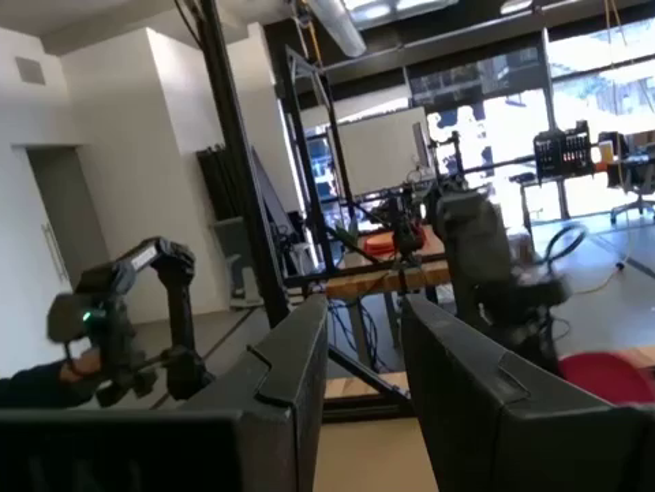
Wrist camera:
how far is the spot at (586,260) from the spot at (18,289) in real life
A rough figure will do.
490 centimeters

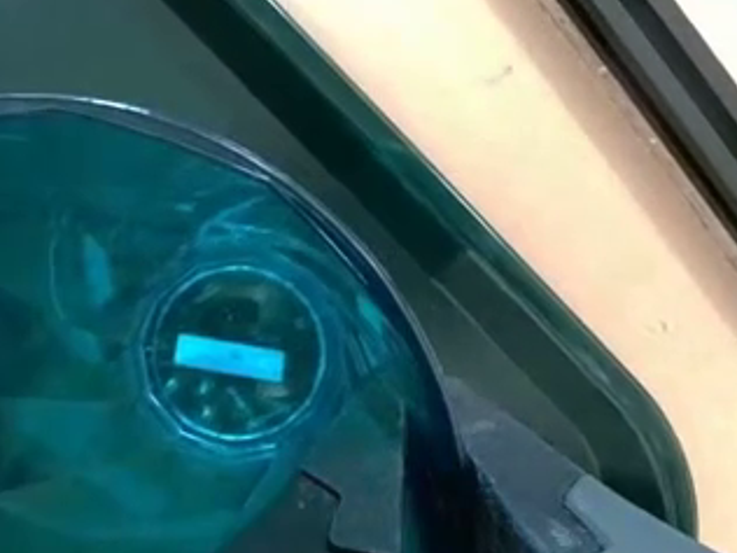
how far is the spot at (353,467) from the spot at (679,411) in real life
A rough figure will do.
19 centimeters

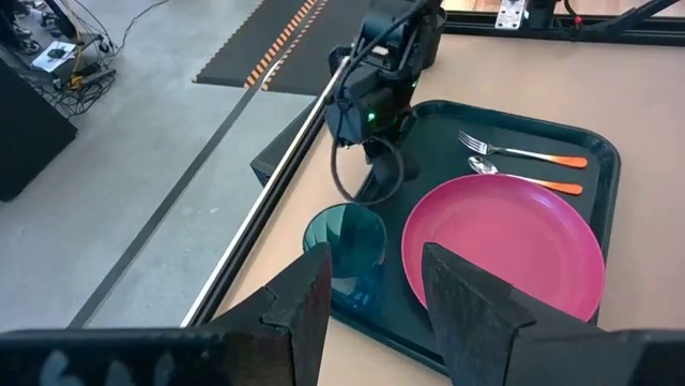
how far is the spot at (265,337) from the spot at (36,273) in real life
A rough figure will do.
251 centimeters

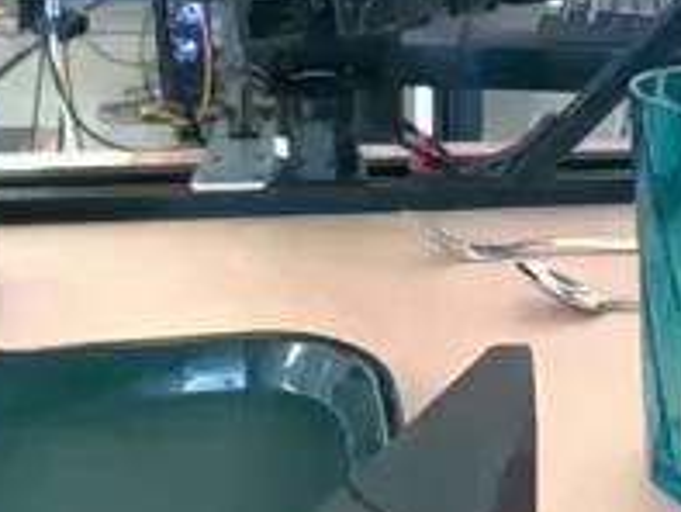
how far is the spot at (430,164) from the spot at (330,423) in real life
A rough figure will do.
39 centimeters

